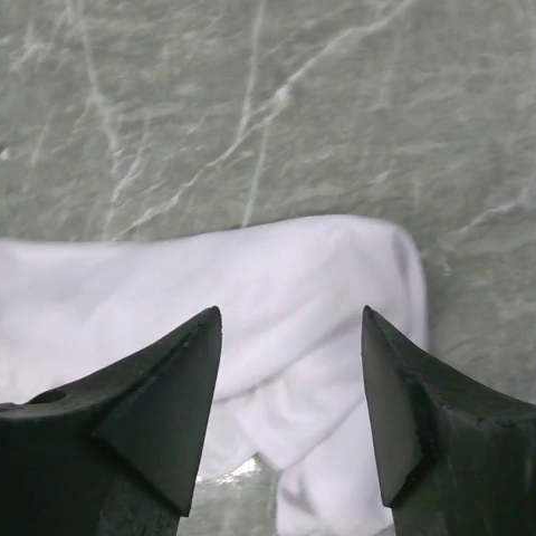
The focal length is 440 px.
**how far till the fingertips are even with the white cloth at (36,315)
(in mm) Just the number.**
88

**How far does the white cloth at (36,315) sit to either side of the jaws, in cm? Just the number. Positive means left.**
18.6

